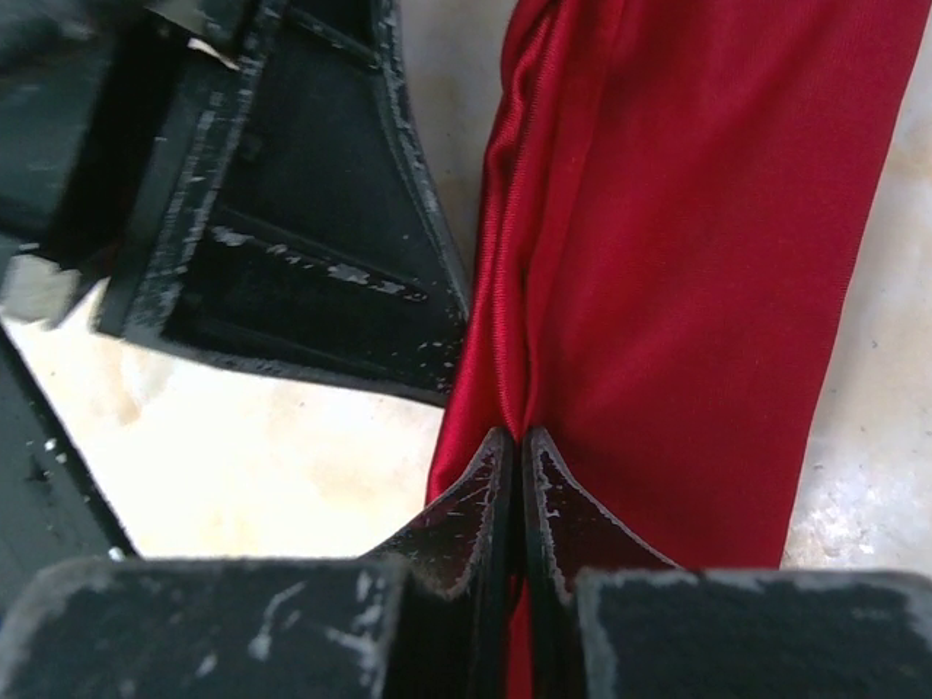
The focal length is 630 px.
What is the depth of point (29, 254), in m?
0.082
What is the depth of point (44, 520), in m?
0.214
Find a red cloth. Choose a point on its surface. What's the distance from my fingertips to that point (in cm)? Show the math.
Where the fingertips would meet: at (520, 440), depth ≈ 14.9 cm
Red cloth: at (689, 139), depth ≈ 14.3 cm
Ahead = object depth − fingertip depth = 14.3 − 14.9 = -0.6 cm
Right of the fingertips ≈ 3.8 cm
Down from the fingertips ≈ -6.9 cm
Distance = √(ahead² + right² + down²) = √((-0.6)² + 3.8² + (-6.9)²) = 7.9 cm
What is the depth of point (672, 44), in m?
0.142
